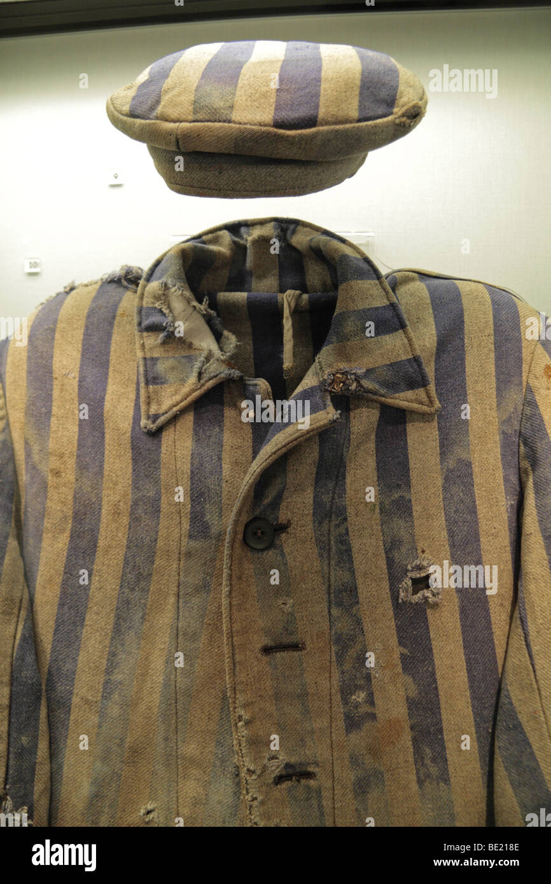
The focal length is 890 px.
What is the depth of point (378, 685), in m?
0.80
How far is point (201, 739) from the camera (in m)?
0.79
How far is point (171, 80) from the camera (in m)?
0.70
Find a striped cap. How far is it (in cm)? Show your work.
Position in the image: (266, 114)
Endpoints: (115, 124), (425, 103)
Span in pixels = sqrt((425 - 115)**2 + (124 - 103)**2) = 311 px
Actual span ~ 24.4 cm
Depth = focal length * actual span / span in pixels = 890 * 24.4 / 311 = 69.8 cm
